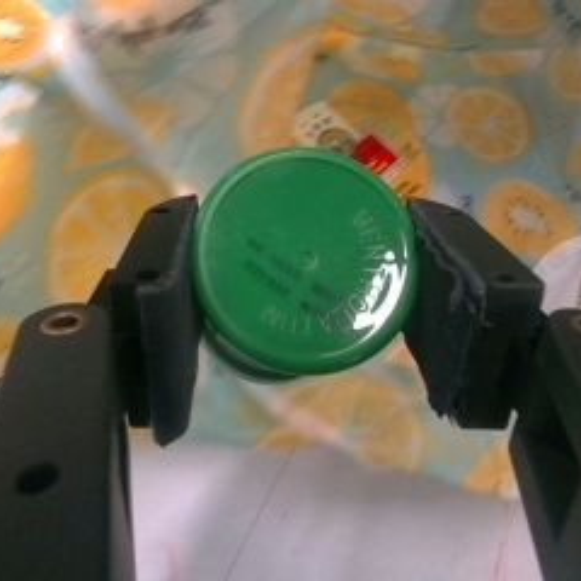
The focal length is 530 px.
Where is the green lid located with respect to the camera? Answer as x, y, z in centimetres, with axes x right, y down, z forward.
(0.6, -1.0, 8.4)

